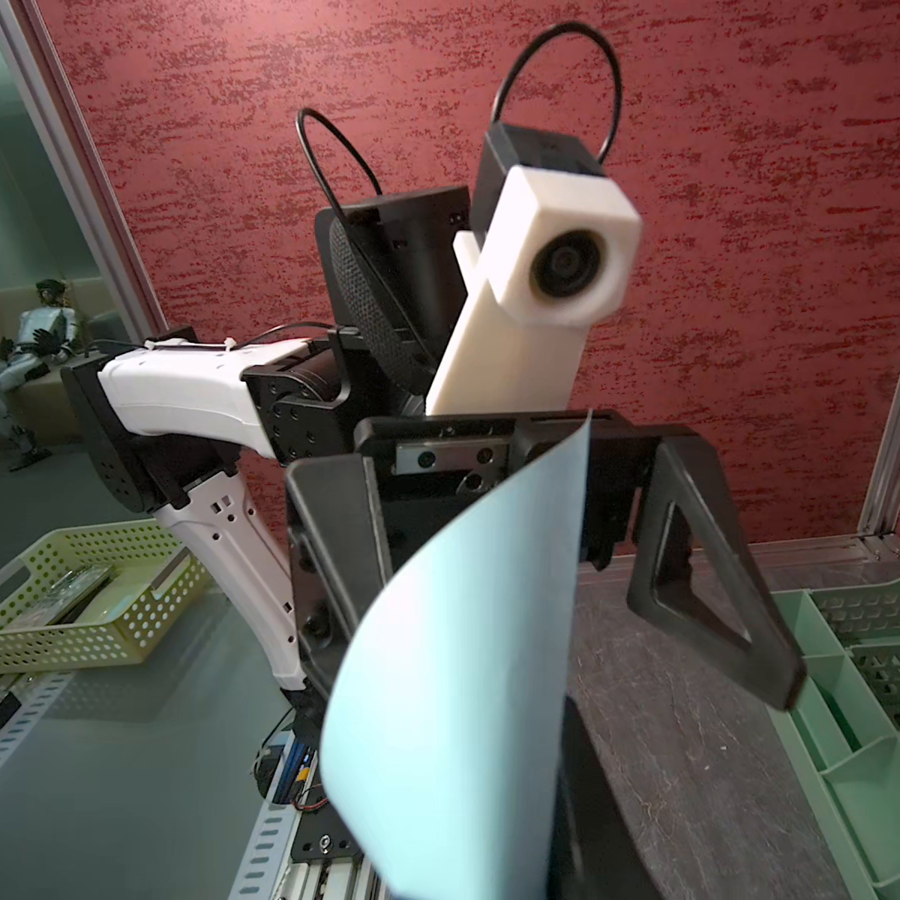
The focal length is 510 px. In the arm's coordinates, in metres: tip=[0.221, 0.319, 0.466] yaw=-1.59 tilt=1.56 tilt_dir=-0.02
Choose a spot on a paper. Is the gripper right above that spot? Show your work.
Paper: pixel (448, 745)
Where the gripper would land: below the picture
Error right in the picture ≈ -0.009 m
Error up in the picture ≈ -0.019 m (measured in the arm's xy plane; from this camera angle, the point appears above the landing spot)
Picture right, in the arm's axes = (cos(yaw), sin(yaw)) = (cos(-1.59), sin(-1.59)) = (-0.019, -1.000)
Picture up, in the arm's axes = (-sin(yaw), cos(yaw)) = (1.000, -0.019)
Move = error right × picture right + error up × picture up = -0.009 × (-0.019, -1.000) + (-0.019) × (1.000, -0.019) = (-0.019, 0.009) m
New position = tip + move = (0.221, 0.319) + (-0.019, 0.009) = (0.202, 0.328) m
Distance to move = √((-0.019)² + 0.009²) = 0.021 m
Lined up (within 0.02 m)? 0.021 ≥ 0.02, so no
